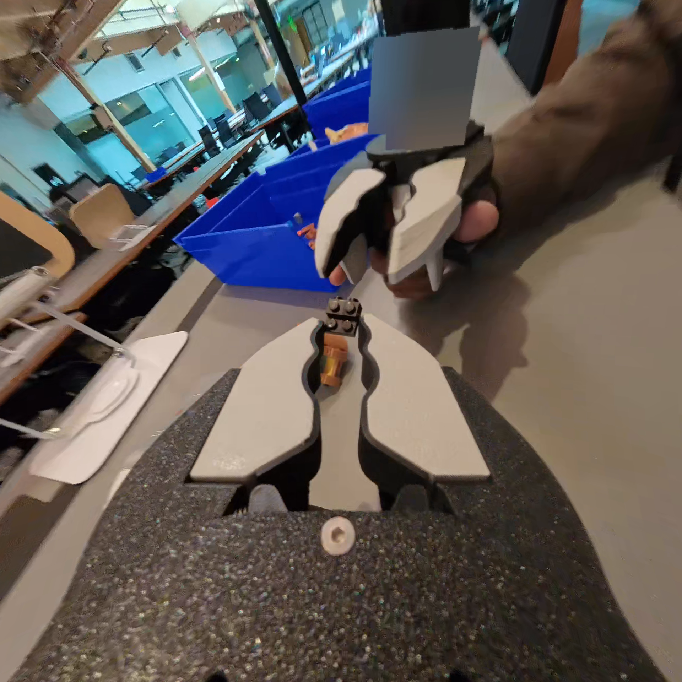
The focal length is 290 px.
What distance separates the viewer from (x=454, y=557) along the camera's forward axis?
1.85 inches

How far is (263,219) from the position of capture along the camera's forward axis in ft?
1.84

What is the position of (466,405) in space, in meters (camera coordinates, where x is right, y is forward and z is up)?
(0.035, 0.081, -0.018)

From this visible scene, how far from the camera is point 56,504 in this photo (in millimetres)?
319

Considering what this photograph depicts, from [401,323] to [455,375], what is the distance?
0.623 feet

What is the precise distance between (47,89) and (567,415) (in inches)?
329.54

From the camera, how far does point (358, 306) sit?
13.7 centimetres

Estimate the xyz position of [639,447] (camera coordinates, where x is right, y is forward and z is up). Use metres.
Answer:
(0.157, 0.150, -0.056)

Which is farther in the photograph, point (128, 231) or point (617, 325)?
point (128, 231)

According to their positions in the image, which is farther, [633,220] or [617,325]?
[633,220]

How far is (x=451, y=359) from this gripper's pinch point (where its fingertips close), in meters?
0.13

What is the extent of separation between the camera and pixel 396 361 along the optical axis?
9.7 cm

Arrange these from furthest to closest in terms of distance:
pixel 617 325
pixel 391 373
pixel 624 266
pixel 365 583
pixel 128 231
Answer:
pixel 128 231 > pixel 624 266 > pixel 617 325 > pixel 391 373 > pixel 365 583

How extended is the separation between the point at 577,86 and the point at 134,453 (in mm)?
555

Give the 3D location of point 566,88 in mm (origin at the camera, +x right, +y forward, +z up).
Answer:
(196, 248, 219)

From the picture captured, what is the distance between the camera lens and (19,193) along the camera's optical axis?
16.139 ft

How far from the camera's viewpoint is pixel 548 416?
0.580 feet

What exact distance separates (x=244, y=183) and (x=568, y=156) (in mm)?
483

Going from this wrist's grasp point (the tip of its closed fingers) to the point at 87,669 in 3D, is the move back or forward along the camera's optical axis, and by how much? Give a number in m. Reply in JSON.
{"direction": "back", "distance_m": 0.107}

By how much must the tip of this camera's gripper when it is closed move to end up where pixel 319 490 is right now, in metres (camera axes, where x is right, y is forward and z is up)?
(-0.015, 0.062, -0.117)

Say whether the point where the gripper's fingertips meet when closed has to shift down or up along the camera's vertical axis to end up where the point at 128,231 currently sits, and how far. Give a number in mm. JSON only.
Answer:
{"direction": "up", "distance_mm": 653}

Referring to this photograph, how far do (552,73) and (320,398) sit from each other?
5.592 feet

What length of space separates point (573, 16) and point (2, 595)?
205.4cm

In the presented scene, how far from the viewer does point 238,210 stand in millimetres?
518

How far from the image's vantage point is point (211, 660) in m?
0.04

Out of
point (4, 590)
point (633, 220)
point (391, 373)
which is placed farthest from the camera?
point (4, 590)
